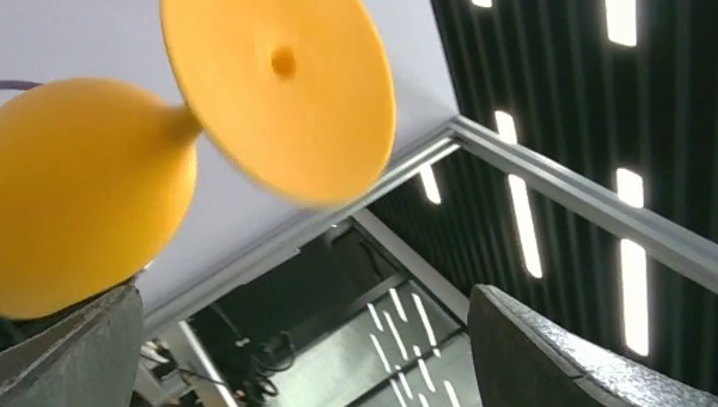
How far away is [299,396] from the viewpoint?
4.171 metres

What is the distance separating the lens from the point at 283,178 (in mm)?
142

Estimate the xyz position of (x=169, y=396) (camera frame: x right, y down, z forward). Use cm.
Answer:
(-32.9, 33.4, 102.2)

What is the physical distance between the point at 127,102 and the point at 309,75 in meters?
0.078

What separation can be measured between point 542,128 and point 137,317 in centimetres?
275.1

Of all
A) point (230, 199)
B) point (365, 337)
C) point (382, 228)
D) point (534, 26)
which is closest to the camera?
point (230, 199)

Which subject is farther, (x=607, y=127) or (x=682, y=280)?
(x=682, y=280)

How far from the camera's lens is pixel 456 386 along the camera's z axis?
403.7 centimetres

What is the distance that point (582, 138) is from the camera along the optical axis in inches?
98.97

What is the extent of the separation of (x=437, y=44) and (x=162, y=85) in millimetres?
383

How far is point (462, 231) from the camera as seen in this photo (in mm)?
4118

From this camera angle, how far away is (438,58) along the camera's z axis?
0.875 meters

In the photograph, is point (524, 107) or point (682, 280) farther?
point (524, 107)

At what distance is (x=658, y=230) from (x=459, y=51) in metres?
2.481

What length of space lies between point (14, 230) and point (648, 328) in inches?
121.12

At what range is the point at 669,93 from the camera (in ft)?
6.704

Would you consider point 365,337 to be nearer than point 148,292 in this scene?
No

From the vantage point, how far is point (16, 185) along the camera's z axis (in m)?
0.196

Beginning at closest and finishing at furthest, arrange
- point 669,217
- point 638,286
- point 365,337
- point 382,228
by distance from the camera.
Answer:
point 669,217 → point 638,286 → point 365,337 → point 382,228

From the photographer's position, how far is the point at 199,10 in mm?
139

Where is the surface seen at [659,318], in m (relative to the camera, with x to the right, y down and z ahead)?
(1.322, 0.512, 2.761)

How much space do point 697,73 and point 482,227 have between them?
2.048 meters

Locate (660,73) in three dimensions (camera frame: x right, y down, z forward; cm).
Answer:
(96.6, -41.5, 203.0)
